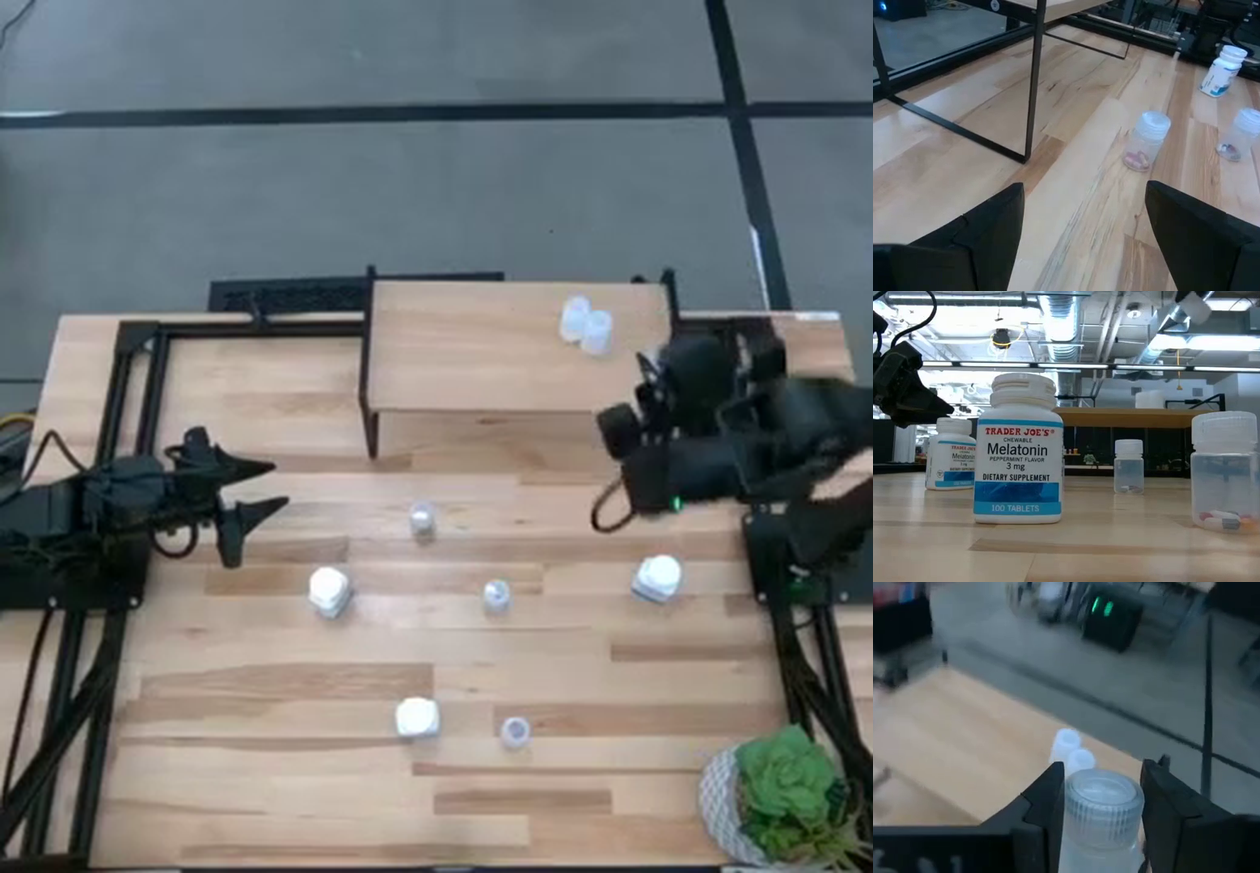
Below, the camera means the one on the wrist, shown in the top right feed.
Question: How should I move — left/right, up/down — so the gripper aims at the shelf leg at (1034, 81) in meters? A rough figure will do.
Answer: left by 0.03 m, then up by 0.03 m

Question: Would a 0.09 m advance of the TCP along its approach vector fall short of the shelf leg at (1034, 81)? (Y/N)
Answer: Y

